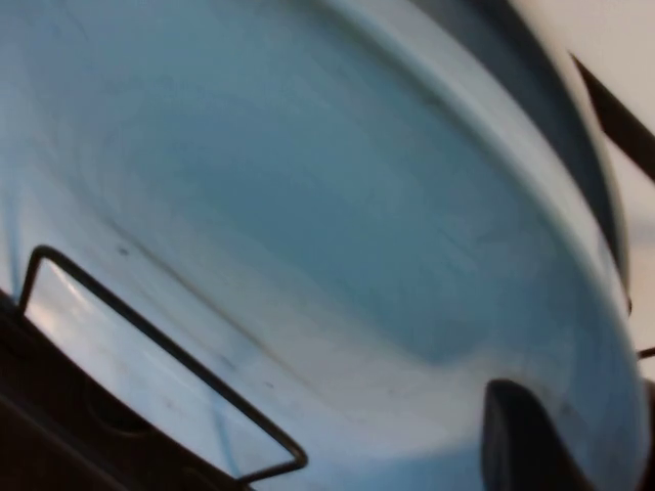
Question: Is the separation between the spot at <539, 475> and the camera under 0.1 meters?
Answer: Yes.

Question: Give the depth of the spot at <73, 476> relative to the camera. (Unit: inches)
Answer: 9.3 inches.

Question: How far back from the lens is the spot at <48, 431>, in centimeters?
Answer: 23.7 centimeters.

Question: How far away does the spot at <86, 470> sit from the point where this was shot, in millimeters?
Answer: 238 millimeters.

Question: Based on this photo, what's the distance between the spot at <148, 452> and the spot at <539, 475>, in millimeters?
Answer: 200 millimeters.

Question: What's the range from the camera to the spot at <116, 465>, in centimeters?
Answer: 24.3 centimeters.

